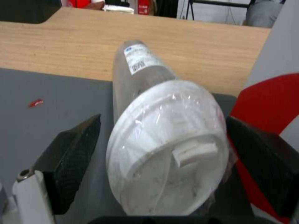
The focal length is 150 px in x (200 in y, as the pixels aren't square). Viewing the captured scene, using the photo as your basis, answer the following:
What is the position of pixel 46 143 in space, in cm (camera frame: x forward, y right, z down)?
(16.7, -11.6, 2.7)

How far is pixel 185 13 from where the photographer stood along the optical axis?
2.08 metres

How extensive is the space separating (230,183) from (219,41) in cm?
26.6

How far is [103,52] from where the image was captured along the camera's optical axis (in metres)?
0.29

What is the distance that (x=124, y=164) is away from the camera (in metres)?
0.08

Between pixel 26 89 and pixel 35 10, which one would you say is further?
pixel 35 10

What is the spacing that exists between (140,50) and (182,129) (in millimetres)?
96

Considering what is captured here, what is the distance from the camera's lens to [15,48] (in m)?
0.28

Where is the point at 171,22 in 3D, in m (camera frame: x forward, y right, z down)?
(0.385, 0.055, -0.171)

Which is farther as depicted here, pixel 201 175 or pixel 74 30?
pixel 74 30

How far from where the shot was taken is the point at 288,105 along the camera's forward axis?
3.70 inches

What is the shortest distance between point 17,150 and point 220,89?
0.27m

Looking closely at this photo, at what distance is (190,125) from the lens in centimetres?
8.1

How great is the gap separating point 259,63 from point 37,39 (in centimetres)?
38.0

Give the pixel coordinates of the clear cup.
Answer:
[149,125]

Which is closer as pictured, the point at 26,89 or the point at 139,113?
the point at 139,113

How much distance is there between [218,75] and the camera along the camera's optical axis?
0.26 meters

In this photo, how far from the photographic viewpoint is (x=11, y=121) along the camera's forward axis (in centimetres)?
18.3
